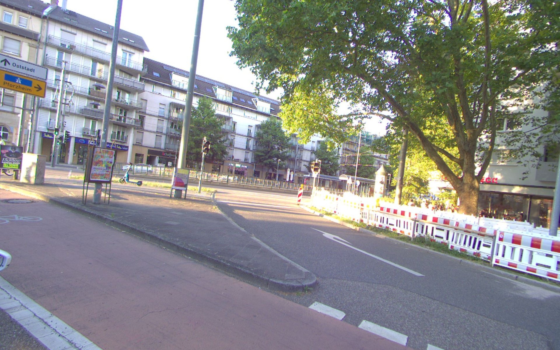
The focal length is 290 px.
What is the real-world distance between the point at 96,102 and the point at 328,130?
3754 centimetres

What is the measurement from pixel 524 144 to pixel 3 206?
31.1m

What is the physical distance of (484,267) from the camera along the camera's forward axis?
7.63 meters

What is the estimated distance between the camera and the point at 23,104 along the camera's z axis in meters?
38.0

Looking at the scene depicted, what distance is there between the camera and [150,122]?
50.9 m

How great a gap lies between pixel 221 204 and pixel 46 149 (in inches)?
1716

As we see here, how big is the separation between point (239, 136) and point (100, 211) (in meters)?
55.1

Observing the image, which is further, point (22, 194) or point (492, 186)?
point (492, 186)

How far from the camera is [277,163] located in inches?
2305

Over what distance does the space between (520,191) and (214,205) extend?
22763 millimetres

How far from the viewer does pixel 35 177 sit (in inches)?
403

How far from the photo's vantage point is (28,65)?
11.0 metres

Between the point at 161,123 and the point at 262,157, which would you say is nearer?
the point at 161,123

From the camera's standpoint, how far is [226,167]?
196 ft

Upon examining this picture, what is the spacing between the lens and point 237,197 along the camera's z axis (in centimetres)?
1968

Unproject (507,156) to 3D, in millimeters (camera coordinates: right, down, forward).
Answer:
(19120, -2130, 24275)

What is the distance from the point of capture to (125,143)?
1869 inches

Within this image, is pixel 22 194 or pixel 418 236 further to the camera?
pixel 418 236

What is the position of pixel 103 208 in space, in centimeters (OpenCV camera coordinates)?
(-471, 65, 763)

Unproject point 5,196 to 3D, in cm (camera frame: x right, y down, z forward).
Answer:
(-781, 38, 816)

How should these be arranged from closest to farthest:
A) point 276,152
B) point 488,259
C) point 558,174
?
1. point 488,259
2. point 558,174
3. point 276,152

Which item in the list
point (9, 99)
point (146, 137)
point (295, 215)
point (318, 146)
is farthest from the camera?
point (318, 146)

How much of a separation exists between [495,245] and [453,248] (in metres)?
4.95
